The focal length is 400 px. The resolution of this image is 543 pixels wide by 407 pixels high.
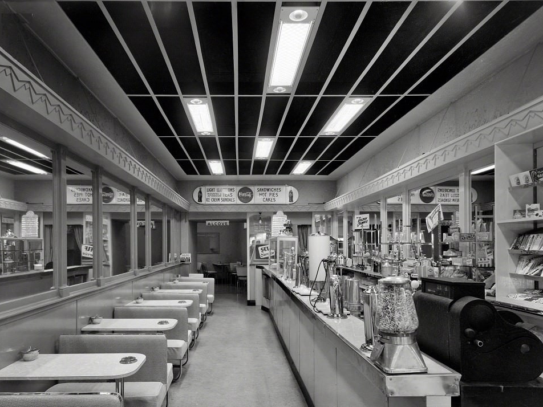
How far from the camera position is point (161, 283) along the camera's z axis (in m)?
8.11

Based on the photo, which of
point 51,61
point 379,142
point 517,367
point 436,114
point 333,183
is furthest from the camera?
point 333,183

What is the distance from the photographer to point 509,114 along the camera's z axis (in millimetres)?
3493

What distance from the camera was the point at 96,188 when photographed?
4827 millimetres

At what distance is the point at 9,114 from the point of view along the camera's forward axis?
9.55 ft

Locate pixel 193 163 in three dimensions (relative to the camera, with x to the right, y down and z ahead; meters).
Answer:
(-1.71, -0.87, 8.78)

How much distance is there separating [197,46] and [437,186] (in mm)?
3730

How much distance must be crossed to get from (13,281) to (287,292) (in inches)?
128

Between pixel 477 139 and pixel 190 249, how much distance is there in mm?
9244

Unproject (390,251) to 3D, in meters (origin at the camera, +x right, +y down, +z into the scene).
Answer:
(2.15, 0.86, 7.14)

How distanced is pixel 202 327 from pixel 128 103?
4.79 m

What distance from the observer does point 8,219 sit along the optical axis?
295 cm

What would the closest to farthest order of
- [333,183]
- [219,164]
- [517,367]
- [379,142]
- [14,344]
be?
[517,367] → [14,344] → [379,142] → [219,164] → [333,183]

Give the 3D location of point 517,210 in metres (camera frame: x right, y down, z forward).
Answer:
(2.20, 0.06, 3.54)

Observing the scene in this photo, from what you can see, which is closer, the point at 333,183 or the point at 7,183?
the point at 7,183

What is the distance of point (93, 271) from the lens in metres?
4.76

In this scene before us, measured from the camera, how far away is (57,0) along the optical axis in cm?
280

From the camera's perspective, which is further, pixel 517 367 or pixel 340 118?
pixel 340 118

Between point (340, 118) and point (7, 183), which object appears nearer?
point (7, 183)

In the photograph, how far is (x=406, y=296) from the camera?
5.95 feet

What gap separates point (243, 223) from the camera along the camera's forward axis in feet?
58.0

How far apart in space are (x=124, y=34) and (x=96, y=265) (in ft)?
9.22

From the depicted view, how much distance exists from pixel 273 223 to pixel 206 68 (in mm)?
7292
